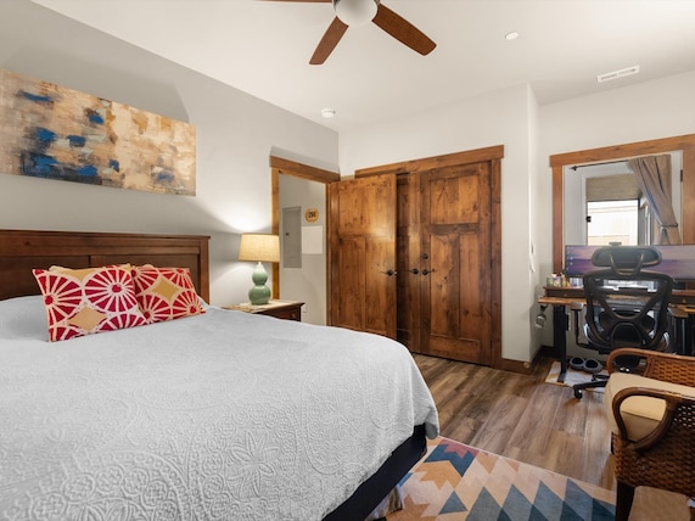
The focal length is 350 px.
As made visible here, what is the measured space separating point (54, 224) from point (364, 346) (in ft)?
7.23

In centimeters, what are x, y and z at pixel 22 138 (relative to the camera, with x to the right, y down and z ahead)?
(-196, -74, 215)

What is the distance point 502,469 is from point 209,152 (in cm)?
319

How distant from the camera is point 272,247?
3171 mm

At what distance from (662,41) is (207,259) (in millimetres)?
3970

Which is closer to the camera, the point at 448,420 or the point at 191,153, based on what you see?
the point at 448,420

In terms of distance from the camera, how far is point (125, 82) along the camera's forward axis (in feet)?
8.61

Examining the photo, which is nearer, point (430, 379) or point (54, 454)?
point (54, 454)

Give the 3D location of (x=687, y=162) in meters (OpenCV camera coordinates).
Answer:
(3.00, -0.87, 3.08)

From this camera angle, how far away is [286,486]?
928 mm

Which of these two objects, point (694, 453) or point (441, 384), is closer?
point (694, 453)

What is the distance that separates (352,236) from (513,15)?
8.75ft

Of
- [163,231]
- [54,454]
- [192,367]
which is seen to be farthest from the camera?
[163,231]

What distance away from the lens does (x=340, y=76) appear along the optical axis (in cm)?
314

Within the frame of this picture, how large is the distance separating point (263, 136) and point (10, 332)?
2.62m

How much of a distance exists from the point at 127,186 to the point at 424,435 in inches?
101

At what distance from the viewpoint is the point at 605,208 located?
3.49 metres

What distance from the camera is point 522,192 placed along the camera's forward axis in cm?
331

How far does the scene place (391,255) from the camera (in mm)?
4019

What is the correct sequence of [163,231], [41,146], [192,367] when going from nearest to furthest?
[192,367]
[41,146]
[163,231]

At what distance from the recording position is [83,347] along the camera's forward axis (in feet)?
4.98

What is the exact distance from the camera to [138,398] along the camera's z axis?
0.97m

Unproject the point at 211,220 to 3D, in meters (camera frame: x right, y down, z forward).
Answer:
(-1.22, -0.36, 3.18)
